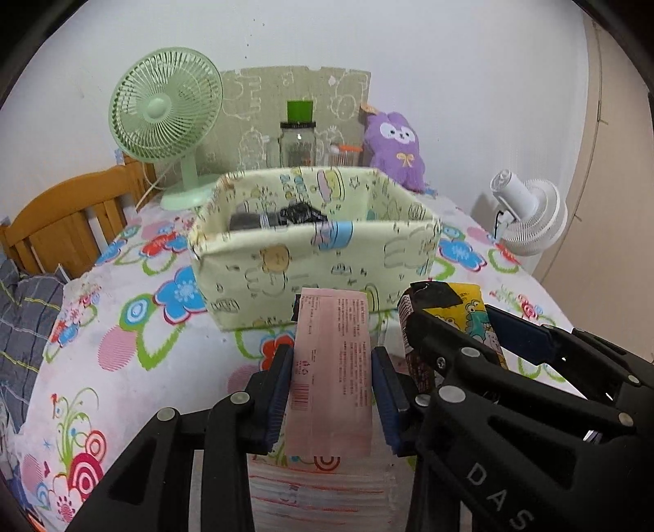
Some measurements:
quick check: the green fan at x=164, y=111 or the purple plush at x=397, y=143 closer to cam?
green fan
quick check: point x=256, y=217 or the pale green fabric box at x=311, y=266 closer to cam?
pale green fabric box at x=311, y=266
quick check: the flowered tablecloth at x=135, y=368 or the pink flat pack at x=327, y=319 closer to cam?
pink flat pack
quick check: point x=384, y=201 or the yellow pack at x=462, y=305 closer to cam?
yellow pack at x=462, y=305
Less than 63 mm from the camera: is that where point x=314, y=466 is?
no
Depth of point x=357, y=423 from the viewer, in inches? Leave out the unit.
3.9
